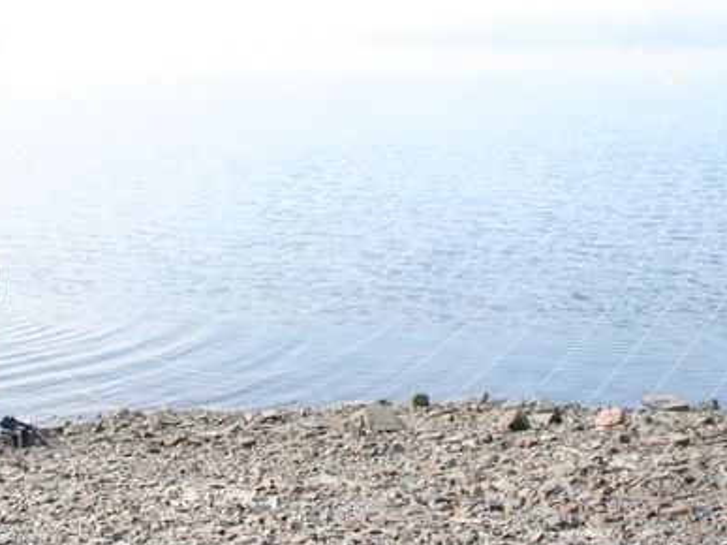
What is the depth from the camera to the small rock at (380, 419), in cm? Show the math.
Opposite edges: (361, 417), (402, 418)
Physical size across the line of sight ≈ 23.5 cm
Size in pixels = √((402 − 361)² + (418 − 417)²) = 41 px
Focal length ≈ 1300 px
Distance from the camera = focal length × physical size / size in pixels = 1300 × 23.5 / 41 = 745.1 cm
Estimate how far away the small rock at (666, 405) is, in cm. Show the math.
Opposite edges: (641, 404), (690, 404)
Physical size across the line of sight ≈ 31.2 cm
Size in pixels = 690 − 641 = 49 px
Distance from the camera = focal length × physical size / size in pixels = 1300 × 31.2 / 49 = 827.8 cm
